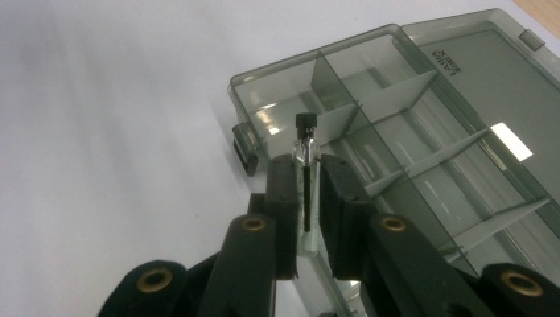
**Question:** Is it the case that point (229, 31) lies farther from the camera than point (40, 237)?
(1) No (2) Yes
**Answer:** (2) Yes

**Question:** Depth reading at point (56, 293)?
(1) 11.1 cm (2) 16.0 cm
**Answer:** (2) 16.0 cm

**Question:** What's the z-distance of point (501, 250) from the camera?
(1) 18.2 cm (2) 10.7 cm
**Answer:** (1) 18.2 cm

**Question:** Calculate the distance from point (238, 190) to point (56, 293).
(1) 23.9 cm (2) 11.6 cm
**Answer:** (2) 11.6 cm

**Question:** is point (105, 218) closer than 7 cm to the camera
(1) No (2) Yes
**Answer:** (1) No

